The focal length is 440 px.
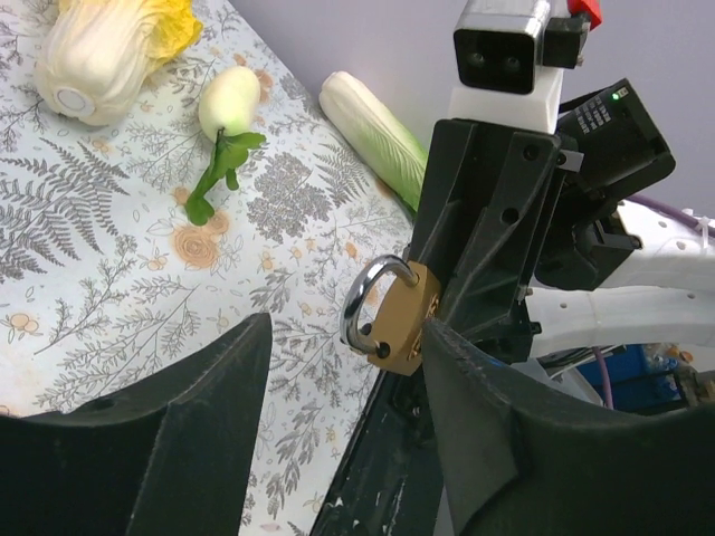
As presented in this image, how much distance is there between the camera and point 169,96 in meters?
0.475

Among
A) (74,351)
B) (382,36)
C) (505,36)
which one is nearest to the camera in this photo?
(505,36)

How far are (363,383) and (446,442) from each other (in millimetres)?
372

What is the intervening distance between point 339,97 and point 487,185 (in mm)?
462

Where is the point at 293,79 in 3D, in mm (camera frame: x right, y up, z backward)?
(-84, 292, -662)

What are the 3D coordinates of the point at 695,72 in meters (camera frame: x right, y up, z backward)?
(0.421, 0.243, -0.526)

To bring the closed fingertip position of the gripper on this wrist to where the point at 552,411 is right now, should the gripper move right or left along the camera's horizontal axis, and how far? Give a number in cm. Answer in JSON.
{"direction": "right", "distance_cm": 3.4}

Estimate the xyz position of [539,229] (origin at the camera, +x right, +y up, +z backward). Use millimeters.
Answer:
(106, 24, -243)

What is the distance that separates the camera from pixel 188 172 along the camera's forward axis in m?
0.445

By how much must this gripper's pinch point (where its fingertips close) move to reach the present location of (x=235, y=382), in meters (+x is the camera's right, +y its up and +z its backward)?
(-0.026, -0.009, 0.044)

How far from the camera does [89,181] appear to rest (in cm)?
36.8

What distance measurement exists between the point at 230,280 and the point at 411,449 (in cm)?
26.4

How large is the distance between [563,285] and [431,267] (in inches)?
7.16

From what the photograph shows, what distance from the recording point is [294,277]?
0.477 metres

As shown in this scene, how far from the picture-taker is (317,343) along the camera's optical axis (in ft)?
1.496

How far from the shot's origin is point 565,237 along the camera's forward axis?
321 millimetres

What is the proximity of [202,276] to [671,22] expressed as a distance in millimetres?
604

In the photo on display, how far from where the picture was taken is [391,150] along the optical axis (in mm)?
650

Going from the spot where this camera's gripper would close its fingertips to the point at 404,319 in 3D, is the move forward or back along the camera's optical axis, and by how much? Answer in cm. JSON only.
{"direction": "forward", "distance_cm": 3.6}

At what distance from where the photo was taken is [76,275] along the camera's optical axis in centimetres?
32.7

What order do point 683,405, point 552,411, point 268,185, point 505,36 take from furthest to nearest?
1. point 683,405
2. point 268,185
3. point 505,36
4. point 552,411

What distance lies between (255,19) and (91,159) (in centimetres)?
42.9

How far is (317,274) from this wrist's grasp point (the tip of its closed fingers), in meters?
0.356

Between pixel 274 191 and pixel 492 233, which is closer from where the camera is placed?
pixel 492 233

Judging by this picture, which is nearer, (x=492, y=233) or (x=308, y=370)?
(x=492, y=233)

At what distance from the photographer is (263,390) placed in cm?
14.1

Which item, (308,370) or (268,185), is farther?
(268,185)
